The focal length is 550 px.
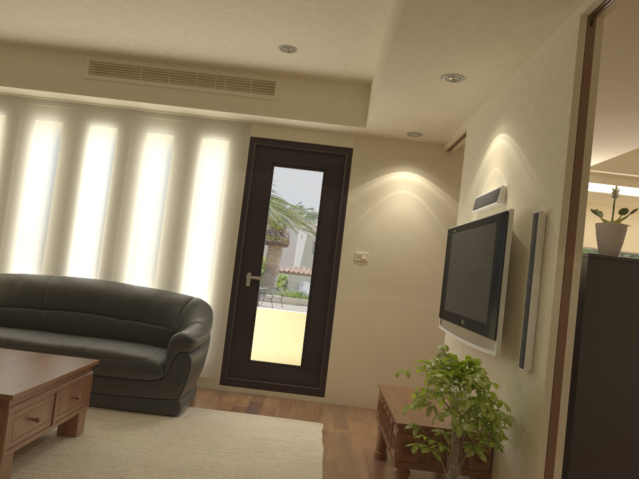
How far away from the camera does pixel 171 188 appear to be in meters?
5.36

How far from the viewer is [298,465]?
3.53 m

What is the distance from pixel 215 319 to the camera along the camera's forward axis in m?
5.30

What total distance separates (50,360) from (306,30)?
2883 mm

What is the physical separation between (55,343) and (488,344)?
10.7ft

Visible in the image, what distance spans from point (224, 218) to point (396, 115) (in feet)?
6.29

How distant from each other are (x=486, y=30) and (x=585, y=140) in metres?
0.82

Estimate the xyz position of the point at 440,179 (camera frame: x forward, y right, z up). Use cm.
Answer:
(537, 118, 58)

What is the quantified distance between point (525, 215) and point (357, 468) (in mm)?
1957

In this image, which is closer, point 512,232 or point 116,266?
point 512,232

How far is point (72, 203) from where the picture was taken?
17.6 ft

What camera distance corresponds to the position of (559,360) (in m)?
2.44

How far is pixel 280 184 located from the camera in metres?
5.44

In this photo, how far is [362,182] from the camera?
17.6 feet

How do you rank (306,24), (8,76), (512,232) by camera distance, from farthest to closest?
(8,76), (306,24), (512,232)

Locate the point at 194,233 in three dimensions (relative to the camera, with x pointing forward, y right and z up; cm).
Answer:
(534, -121, 6)

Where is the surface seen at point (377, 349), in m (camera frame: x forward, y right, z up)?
(5.29, 0.56, -1.05)

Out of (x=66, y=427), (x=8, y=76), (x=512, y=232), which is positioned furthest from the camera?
(x=8, y=76)

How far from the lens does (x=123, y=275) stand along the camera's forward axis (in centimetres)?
532

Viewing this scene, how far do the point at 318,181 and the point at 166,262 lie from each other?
5.46 ft

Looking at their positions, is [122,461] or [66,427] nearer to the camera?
[122,461]

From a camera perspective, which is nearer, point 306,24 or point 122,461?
point 122,461

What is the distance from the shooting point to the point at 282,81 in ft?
16.8
